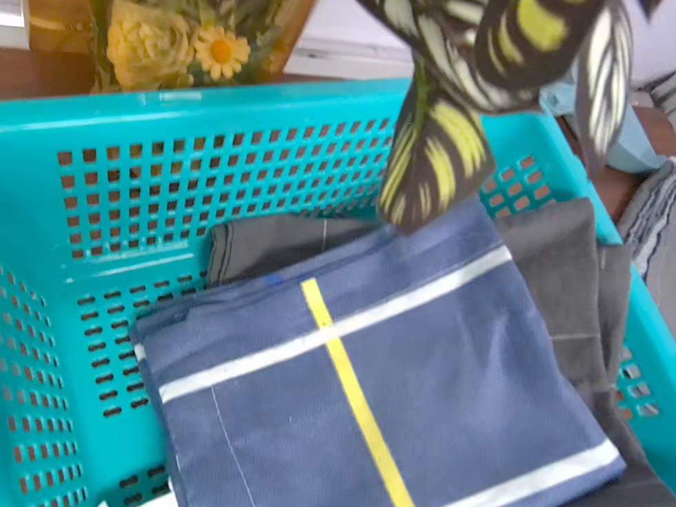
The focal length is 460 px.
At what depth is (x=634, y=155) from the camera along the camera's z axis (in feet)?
1.811

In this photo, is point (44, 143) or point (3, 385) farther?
point (44, 143)

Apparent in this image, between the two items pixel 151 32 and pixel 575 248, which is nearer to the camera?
pixel 151 32

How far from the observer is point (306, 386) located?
26.3 cm

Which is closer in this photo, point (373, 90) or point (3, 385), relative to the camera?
point (3, 385)

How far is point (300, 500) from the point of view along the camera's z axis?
241 millimetres

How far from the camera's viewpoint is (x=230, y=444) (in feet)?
0.788

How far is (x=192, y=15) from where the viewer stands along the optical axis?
0.615 feet

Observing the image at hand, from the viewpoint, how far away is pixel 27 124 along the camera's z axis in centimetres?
16.6

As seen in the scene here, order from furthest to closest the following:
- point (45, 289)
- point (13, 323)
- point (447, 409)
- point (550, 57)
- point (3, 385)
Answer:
point (447, 409) → point (45, 289) → point (13, 323) → point (3, 385) → point (550, 57)

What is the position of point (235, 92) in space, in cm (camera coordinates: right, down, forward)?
(-5.0, -7.2, 21.5)

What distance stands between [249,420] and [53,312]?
12.4 centimetres

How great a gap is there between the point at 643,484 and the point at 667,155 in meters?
0.465

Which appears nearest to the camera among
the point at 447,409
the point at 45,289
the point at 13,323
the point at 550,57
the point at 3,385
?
the point at 550,57

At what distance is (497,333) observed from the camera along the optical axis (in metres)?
0.280

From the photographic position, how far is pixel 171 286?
0.918 ft

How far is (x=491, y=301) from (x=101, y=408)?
227mm

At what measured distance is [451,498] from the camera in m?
0.254

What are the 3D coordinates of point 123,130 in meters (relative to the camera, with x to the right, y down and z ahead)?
(-0.095, -0.051, 0.190)

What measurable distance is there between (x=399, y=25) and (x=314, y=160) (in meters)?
0.136

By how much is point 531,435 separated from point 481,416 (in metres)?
0.025

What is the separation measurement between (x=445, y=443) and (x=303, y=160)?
164 millimetres

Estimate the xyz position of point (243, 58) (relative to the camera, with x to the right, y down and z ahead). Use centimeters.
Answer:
(-4.5, -8.5, 21.2)
